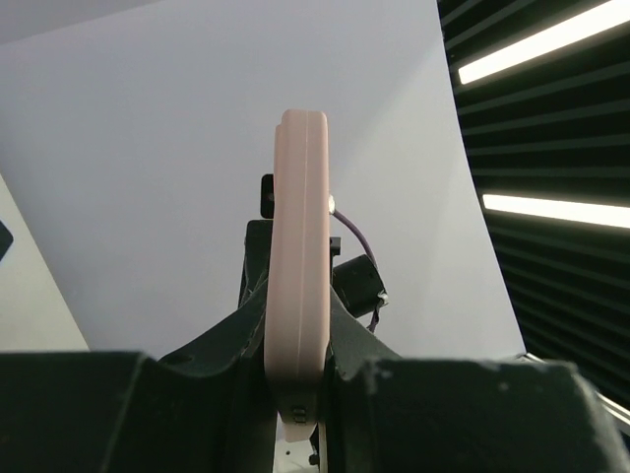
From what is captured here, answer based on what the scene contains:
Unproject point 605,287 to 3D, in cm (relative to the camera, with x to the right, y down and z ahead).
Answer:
(167.7, 26.4, 218.9)

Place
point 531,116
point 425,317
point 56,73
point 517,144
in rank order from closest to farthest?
point 56,73 → point 425,317 → point 531,116 → point 517,144

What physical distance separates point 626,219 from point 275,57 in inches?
77.47

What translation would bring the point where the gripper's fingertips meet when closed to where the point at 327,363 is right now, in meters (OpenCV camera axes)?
(0.008, 0.006, -0.077)

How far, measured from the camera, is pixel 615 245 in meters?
2.009

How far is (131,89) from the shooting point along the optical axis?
0.734 meters

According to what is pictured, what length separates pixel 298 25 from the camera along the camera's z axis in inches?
31.42

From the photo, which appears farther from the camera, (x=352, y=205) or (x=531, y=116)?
(x=531, y=116)

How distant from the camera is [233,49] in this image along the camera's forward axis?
2.507 feet

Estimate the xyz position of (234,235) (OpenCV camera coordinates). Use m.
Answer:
(-0.164, -0.013, 0.815)

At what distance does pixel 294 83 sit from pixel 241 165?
0.207 m

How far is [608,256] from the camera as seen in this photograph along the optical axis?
2.061 metres

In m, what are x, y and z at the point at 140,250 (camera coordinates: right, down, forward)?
(-0.349, 0.020, 0.779)

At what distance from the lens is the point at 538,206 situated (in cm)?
239.6

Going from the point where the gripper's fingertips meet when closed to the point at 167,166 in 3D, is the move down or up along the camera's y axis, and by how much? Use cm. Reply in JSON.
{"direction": "up", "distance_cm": 16.6}

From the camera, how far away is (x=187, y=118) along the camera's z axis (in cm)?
76.2

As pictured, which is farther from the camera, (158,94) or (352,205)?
(352,205)

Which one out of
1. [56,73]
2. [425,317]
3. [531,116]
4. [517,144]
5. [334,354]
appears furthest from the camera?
[517,144]

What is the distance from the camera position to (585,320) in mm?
2488

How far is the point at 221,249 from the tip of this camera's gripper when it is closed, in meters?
0.689

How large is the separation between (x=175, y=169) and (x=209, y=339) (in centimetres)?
74.8

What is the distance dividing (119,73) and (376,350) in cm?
82.2

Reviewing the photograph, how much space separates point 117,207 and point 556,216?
2383 mm

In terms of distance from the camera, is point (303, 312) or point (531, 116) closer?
point (303, 312)

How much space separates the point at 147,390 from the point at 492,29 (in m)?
2.836

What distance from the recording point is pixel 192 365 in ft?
0.227

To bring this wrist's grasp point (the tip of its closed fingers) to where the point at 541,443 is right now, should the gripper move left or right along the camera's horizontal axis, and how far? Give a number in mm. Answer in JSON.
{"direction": "right", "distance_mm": 23}
